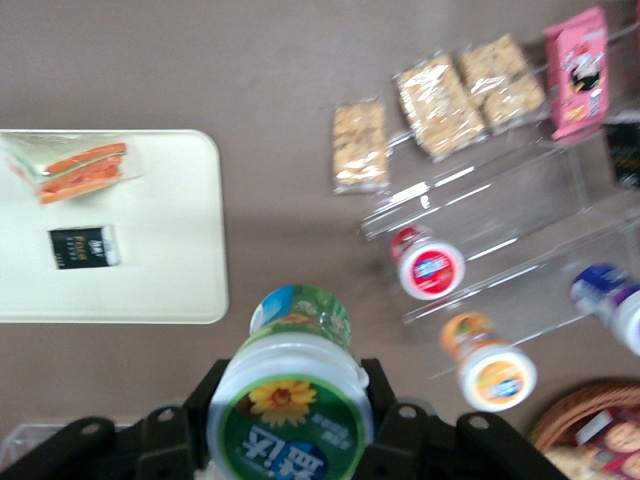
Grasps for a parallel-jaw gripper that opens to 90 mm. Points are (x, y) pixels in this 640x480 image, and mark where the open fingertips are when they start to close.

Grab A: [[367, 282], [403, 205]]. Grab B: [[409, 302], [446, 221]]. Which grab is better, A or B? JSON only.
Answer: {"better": "B", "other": "misses"}

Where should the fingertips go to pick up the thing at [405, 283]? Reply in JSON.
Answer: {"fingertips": [[392, 286], [457, 236]]}

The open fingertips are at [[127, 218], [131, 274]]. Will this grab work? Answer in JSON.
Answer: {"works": false, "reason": "misses"}

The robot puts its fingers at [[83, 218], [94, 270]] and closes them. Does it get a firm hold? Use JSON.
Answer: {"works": true}

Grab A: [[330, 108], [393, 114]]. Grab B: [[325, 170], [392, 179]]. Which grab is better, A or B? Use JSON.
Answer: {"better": "B", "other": "off_balance"}

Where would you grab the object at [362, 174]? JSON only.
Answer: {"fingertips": [[325, 145], [393, 144]]}

